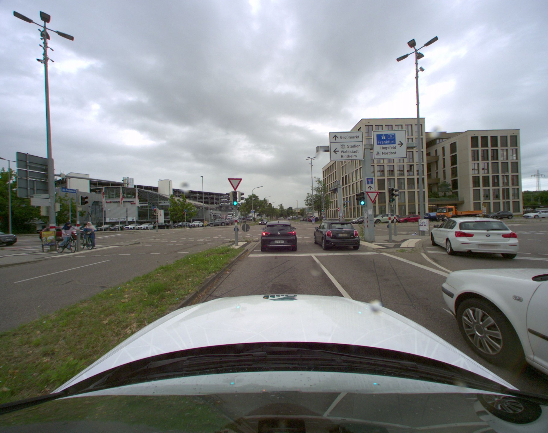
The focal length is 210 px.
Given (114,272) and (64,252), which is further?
(64,252)

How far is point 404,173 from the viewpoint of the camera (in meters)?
54.7

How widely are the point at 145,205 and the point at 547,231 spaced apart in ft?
238

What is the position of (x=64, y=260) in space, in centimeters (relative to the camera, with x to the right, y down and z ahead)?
(-897, 187, 901)

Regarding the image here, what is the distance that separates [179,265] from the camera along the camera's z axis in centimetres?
638

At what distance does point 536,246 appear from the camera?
9500mm

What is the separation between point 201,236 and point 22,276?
1317 centimetres

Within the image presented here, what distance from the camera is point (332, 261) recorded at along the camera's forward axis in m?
7.24

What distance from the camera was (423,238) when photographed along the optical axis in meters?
13.5

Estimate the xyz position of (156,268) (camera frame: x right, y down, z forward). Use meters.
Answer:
(-3.79, 1.65, 6.74)

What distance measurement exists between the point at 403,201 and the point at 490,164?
84.5 ft

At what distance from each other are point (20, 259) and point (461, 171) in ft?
265

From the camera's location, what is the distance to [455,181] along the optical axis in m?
59.0

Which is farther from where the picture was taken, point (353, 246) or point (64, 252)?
point (64, 252)

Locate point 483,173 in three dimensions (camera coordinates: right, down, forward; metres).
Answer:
(55.88, -11.22, 54.46)

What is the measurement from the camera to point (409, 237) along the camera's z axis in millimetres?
14298

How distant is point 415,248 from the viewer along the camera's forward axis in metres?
9.23

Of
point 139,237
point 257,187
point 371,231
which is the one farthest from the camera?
point 257,187

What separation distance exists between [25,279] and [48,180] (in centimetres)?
1286

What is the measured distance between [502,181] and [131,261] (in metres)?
82.0

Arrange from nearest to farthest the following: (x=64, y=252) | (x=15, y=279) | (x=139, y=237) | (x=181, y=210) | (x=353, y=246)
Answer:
(x=15, y=279), (x=353, y=246), (x=64, y=252), (x=139, y=237), (x=181, y=210)

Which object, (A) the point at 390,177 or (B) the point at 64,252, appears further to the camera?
(A) the point at 390,177

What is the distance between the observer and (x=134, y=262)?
798cm
